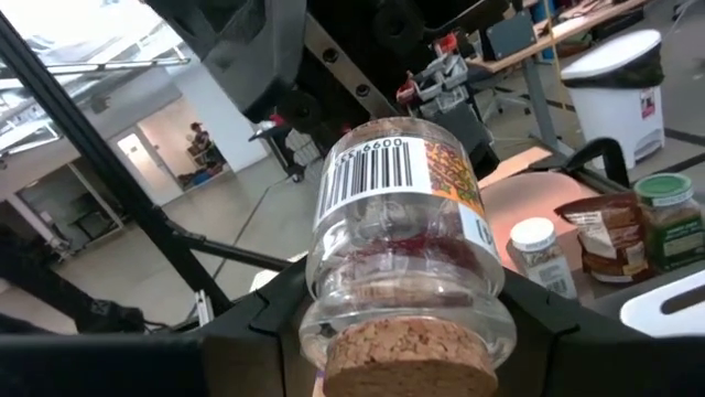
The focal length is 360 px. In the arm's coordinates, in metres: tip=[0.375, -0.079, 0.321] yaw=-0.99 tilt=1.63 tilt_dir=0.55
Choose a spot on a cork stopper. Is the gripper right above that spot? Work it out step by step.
Cork stopper: pixel (398, 356)
Going straight down, the gripper lands at: (388, 261)
Error right in the picture ≈ 0.000 m
Error up in the picture ≈ -0.050 m
Picture right, in the arm's axes = (cos(yaw), sin(yaw)) = (cos(-0.99), sin(-0.99)) = (0.549, -0.836)
Picture up, in the arm's axes = (-sin(yaw), cos(yaw)) = (0.836, 0.549)
Move = error right · picture right + error up · picture up = 0.000 · (0.549, -0.836) + (-0.050) · (0.836, 0.549) = (-0.042, -0.027) m
Goal = tip + move = (0.375, -0.079) + (-0.042, -0.027) = (0.333, -0.106) m
Distance to move = √((-0.042)² + (-0.027)²) = 0.050 m
Lined up (within 0.02 m)? 0.050 ≥ 0.02, so no
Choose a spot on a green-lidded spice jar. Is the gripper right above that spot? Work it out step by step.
Green-lidded spice jar: pixel (664, 189)
Going straight down, the gripper lands at: (388, 261)
Error right in the picture ≈ 0.253 m
Error up in the picture ≈ 0.243 m
Picture right, in the arm's axes = (cos(yaw), sin(yaw)) = (cos(-0.99), sin(-0.99)) = (0.549, -0.836)
Picture up, in the arm's axes = (-sin(yaw), cos(yaw)) = (0.836, 0.549)
Move = error right · picture right + error up · picture up = 0.253 · (0.549, -0.836) + 0.243 · (0.836, 0.549) = (0.342, -0.078) m
Goal = tip + move = (0.375, -0.079) + (0.342, -0.078) = (0.717, -0.157) m
Distance to move = √(0.342² + (-0.078)²) = 0.351 m
Lined up (within 0.02 m)? 0.351 ≥ 0.02, so no
